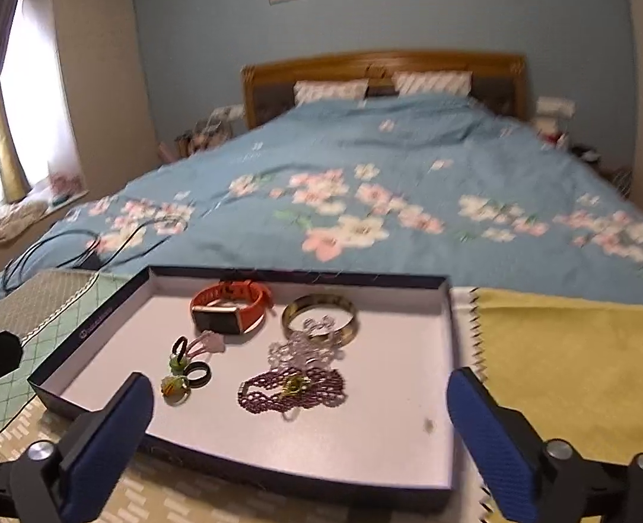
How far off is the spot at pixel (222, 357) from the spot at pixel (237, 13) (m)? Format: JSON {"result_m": 2.613}
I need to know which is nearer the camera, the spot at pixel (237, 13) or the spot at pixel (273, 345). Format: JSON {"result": "spot at pixel (273, 345)"}
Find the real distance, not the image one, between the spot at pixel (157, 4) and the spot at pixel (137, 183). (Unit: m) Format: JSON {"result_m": 2.075}
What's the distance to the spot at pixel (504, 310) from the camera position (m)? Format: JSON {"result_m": 0.277}
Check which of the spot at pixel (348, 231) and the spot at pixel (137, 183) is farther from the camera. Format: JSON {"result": "spot at pixel (137, 183)"}
